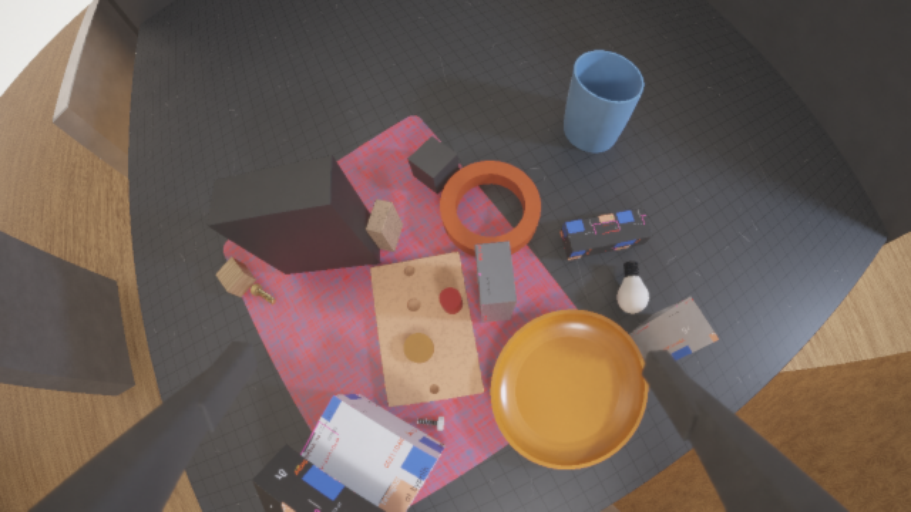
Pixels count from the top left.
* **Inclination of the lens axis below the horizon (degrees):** 72
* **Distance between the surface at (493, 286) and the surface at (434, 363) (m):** 0.124
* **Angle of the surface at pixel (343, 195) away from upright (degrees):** 0
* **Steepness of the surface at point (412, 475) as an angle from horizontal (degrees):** 0
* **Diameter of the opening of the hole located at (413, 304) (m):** 0.015
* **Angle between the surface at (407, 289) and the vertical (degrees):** 90
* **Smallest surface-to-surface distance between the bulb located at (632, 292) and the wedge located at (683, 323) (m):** 0.013
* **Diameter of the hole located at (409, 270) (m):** 0.012
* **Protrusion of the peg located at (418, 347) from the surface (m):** 0.009
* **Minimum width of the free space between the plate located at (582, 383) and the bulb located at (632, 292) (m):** 0.019
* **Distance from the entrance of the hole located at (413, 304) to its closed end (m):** 0.006
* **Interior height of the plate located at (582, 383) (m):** 0.019
